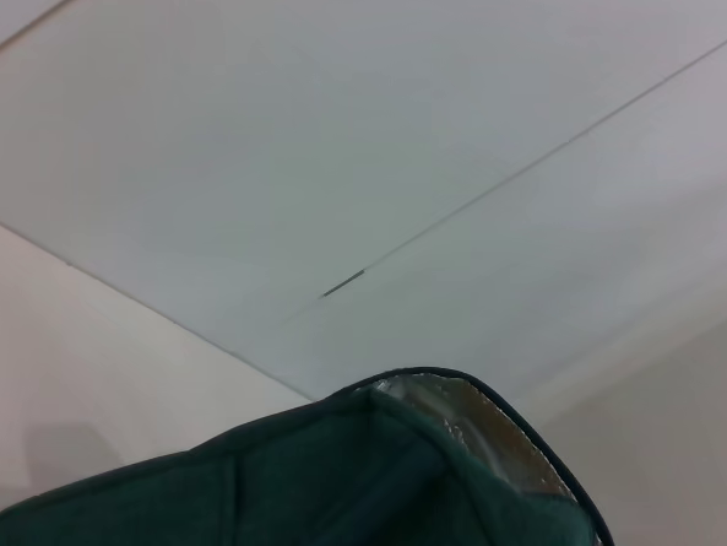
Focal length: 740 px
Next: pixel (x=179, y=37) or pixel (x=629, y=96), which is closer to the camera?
Pixel (x=179, y=37) is the nearer one.
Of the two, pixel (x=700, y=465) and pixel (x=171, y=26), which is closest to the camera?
Looks like pixel (x=171, y=26).
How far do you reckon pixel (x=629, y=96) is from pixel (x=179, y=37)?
Roughly 16.2 inches in a straight line.
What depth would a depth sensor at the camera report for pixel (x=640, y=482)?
Somewhere near 61.8 inches.
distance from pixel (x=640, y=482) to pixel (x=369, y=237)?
I get 47.1 inches.
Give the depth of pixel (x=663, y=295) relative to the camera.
It's roughly 47.3 inches from the lens.
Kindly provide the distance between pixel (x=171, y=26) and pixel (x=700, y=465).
About 59.4 inches, straight-line.
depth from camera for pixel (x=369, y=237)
Pixel (x=369, y=237) sits about 24.6 inches away.
